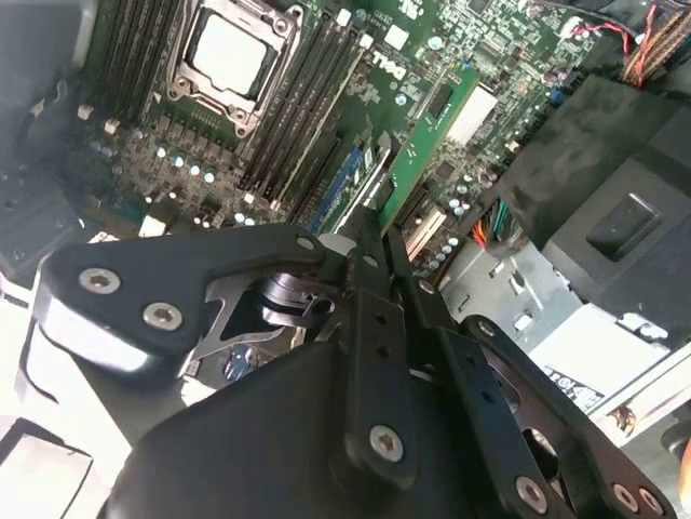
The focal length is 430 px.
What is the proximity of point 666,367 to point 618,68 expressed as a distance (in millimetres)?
185

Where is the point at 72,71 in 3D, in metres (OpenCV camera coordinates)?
(-0.197, -0.134, 0.308)

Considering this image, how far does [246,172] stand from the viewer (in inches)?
13.58

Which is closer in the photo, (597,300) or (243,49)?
(597,300)

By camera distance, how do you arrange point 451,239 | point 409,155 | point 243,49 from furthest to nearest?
1. point 451,239
2. point 243,49
3. point 409,155

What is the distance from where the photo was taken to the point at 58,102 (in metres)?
0.304

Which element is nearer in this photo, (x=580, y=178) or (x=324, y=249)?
(x=324, y=249)

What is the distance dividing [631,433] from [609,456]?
489mm

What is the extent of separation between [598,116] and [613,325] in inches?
4.83

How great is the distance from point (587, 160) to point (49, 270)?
0.854ft

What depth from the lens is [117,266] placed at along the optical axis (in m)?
0.079

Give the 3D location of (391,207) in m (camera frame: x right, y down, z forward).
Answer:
(0.017, -0.018, 0.157)

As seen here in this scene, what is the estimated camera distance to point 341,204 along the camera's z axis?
0.984 ft

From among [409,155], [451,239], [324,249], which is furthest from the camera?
[451,239]

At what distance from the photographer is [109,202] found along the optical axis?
36.1 centimetres

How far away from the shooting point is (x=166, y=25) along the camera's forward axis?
0.963 feet

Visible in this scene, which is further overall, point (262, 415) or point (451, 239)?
point (451, 239)

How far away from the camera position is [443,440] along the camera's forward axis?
8.0 centimetres

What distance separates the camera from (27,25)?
0.794 ft

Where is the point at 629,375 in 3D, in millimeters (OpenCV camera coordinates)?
(170, 71, 252)

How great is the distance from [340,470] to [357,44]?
11.50 inches

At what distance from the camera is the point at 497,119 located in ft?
1.055

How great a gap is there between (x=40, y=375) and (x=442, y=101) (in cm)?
13.8
